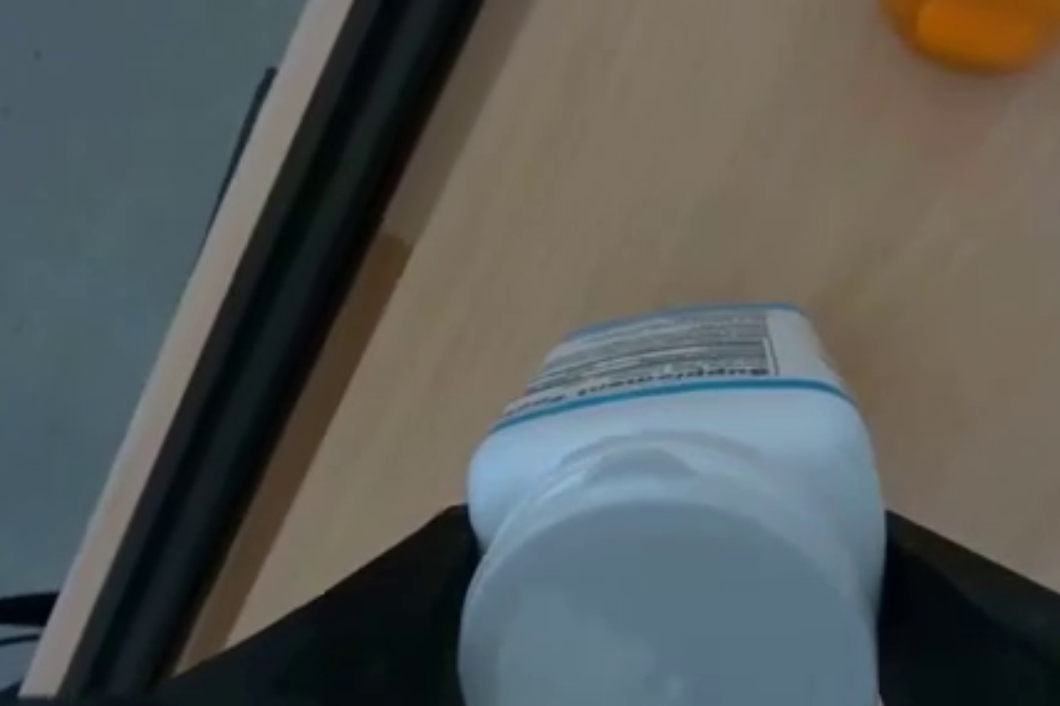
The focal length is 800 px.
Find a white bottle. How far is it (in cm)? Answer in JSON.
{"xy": [669, 637], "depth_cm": 7.5}
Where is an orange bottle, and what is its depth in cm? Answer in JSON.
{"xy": [984, 11], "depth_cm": 12.4}
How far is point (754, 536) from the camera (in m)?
0.072
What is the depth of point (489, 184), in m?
0.149
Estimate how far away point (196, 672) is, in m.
0.064
